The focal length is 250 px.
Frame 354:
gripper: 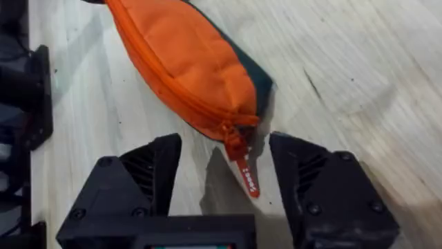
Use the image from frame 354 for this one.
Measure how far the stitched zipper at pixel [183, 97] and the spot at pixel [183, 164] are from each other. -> Around 10.8 cm.
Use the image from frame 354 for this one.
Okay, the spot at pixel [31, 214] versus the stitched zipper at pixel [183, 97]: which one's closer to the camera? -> The stitched zipper at pixel [183, 97].
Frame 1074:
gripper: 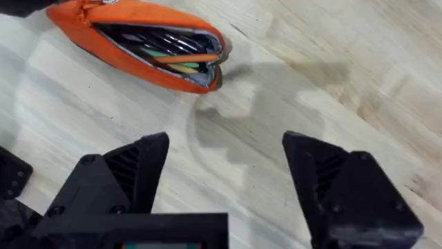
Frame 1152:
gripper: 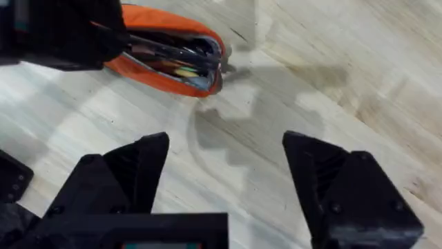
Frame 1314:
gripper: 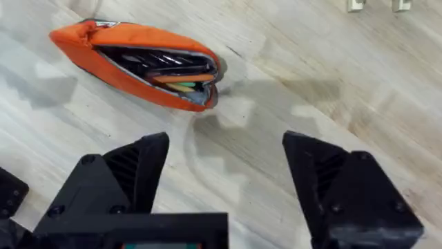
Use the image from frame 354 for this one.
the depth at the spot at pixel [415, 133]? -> Around 16.7 cm.
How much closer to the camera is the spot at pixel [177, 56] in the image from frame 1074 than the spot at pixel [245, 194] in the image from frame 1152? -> 7.6 cm.
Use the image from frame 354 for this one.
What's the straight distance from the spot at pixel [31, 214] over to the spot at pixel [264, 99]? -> Around 41.0 cm.
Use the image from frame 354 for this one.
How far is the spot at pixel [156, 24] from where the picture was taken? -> Around 19.6 cm.
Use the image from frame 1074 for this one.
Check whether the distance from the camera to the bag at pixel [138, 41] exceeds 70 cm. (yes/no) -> No.
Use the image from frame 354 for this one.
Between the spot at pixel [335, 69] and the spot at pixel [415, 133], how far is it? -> Around 7.1 cm.
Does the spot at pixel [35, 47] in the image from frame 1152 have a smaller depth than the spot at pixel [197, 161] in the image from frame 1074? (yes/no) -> Yes.
